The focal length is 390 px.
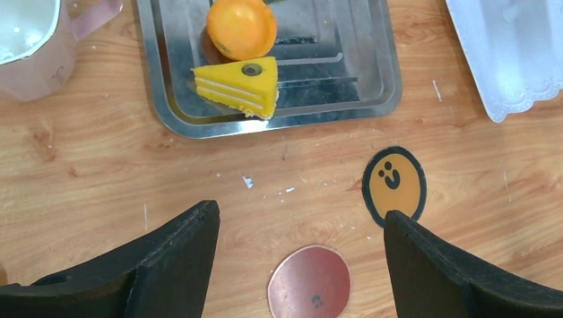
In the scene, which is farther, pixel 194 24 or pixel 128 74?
pixel 194 24

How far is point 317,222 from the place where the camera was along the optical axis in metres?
0.382

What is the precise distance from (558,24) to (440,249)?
59.8cm

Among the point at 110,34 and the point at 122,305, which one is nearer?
the point at 122,305

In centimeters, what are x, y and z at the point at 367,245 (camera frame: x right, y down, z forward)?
(9.0, 9.1, 39.8)

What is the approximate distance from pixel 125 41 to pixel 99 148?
0.310ft

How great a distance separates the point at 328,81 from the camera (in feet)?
1.317

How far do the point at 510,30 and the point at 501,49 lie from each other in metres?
0.036

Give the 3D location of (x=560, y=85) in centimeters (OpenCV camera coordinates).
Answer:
(37.7, -9.9, 49.9)

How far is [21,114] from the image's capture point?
310 millimetres

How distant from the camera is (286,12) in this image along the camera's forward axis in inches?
15.54

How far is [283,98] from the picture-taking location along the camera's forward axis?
1.257 ft

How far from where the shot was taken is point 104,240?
319 mm

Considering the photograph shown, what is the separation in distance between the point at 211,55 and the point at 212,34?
0.090 feet

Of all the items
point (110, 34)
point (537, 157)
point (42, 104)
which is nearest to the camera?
point (42, 104)

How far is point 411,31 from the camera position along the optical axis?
44.5cm

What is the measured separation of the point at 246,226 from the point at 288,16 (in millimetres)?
213

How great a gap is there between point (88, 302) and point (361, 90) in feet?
1.258

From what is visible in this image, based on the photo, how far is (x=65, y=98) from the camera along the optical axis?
321 millimetres

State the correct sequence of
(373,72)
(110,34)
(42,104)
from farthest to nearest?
(373,72), (110,34), (42,104)

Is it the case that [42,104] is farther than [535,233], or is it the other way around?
[535,233]

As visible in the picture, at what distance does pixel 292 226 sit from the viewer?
373 mm

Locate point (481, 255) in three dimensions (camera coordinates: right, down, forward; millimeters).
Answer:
(240, 116, 447)
